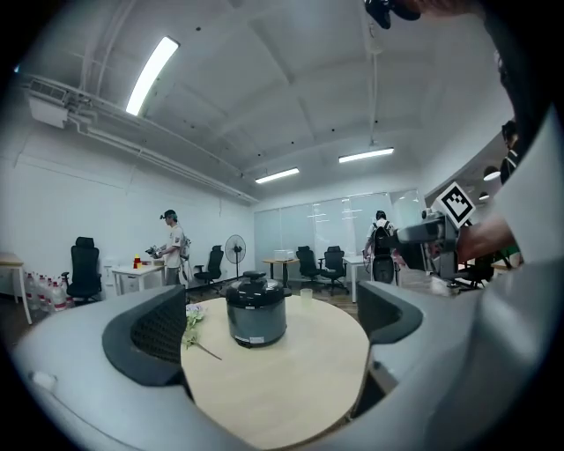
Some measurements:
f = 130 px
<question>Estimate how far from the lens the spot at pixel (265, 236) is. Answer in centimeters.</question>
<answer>It's 483.2 cm away.</answer>
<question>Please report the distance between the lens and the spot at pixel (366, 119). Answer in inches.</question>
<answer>Depth: 94.8 in.</answer>
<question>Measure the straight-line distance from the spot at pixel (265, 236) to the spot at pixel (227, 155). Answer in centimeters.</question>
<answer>Roughly 304.6 cm in a straight line.</answer>
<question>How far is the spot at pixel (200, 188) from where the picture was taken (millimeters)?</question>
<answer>Estimated at 3413 mm.</answer>
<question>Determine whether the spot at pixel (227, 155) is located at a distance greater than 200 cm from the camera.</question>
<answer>yes</answer>
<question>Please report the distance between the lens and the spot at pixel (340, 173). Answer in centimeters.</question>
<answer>388.8 cm, roughly.</answer>
